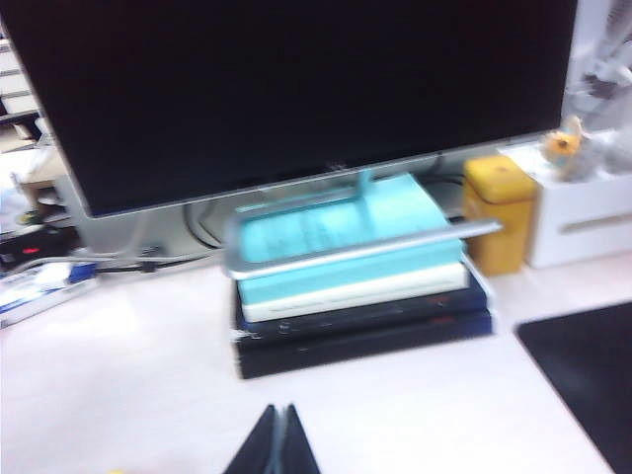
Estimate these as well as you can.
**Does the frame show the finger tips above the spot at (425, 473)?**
Yes.

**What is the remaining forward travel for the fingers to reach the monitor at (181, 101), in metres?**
0.367m.

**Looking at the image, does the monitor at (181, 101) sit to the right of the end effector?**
No.

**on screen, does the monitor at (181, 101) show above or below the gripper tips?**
Above.

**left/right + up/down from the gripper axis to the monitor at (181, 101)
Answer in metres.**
Left 0.132m, then down 0.033m.

